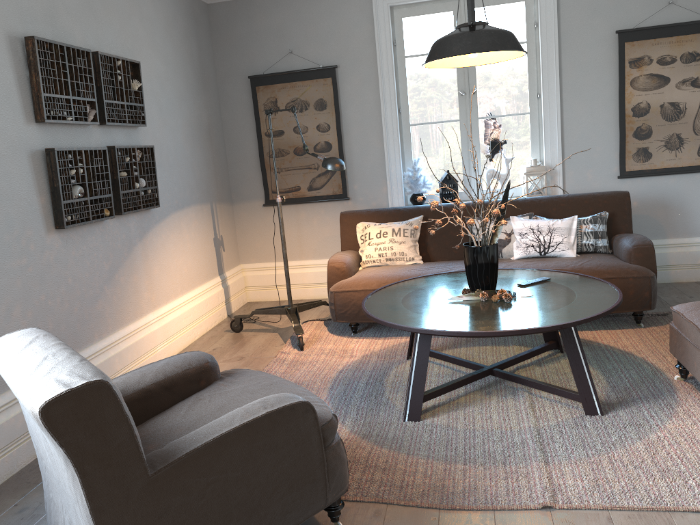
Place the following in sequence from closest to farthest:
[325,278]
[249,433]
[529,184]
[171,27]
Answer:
[249,433] → [171,27] → [529,184] → [325,278]

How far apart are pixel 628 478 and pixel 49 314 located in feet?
8.97

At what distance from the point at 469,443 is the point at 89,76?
280cm

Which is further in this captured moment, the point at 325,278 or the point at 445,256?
the point at 325,278

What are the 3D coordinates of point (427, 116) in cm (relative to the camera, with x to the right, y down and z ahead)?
(66, -120, 512)

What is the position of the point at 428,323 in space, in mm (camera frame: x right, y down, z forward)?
(357, 294, 2740)

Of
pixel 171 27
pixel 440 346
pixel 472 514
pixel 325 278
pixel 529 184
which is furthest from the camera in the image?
pixel 325 278

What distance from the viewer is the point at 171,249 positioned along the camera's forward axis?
4.37 meters

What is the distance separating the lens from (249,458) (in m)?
1.76

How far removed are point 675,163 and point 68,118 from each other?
171 inches

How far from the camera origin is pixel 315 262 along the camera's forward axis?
547cm

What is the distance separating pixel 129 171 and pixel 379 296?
5.73 feet

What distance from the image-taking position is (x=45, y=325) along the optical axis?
3038mm

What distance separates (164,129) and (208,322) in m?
1.52

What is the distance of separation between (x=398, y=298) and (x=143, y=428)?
153cm

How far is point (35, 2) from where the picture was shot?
10.2ft

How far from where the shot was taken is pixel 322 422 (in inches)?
77.4

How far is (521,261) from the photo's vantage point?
162 inches

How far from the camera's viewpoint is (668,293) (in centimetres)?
462

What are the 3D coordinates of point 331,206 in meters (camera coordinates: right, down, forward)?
(-0.17, -0.46, 5.37)

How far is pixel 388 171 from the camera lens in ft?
17.0

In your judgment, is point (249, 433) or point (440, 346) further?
point (440, 346)

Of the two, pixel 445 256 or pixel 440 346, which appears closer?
pixel 440 346
